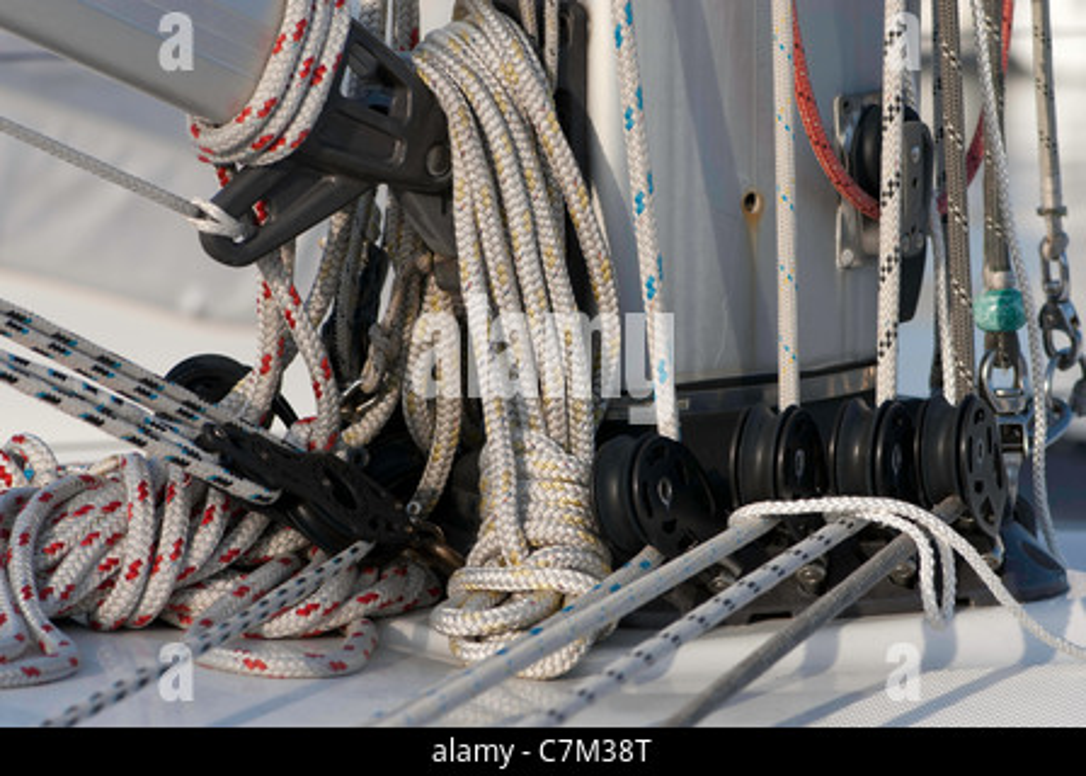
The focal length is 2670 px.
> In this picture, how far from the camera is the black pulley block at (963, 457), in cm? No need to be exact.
about 130 cm
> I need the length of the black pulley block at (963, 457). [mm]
about 70 mm
